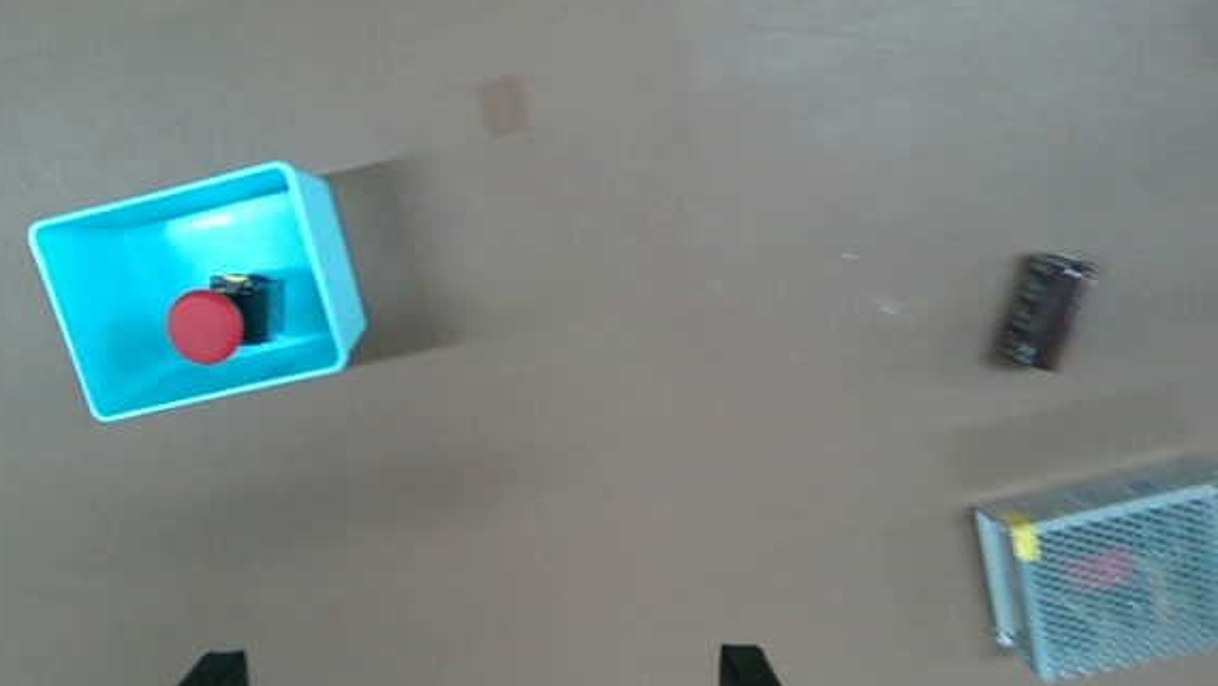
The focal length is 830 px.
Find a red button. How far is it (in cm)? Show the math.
Location: (204, 317)
Edges: (167, 328), (242, 328)
Apparent span = 242 - 167 = 75 px
True span ~ 3.8 cm
Depth = focal length * true span / apparent span = 830 * 3.8 / 75 = 42.1 cm
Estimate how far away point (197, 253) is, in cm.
48.5
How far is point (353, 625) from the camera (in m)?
0.533
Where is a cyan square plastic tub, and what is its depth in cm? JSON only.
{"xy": [114, 261], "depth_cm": 47.2}
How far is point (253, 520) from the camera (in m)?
0.521
